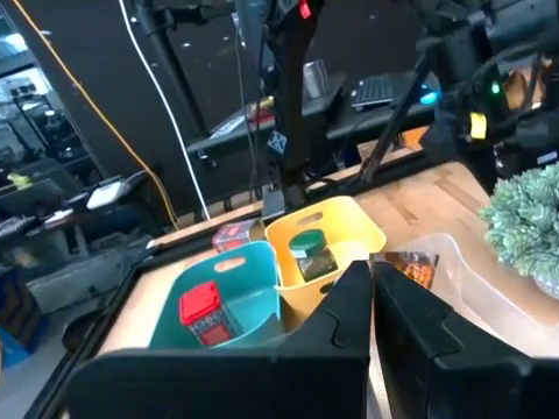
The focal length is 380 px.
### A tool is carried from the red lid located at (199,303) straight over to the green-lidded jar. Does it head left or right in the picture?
right

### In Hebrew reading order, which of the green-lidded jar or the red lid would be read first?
the green-lidded jar

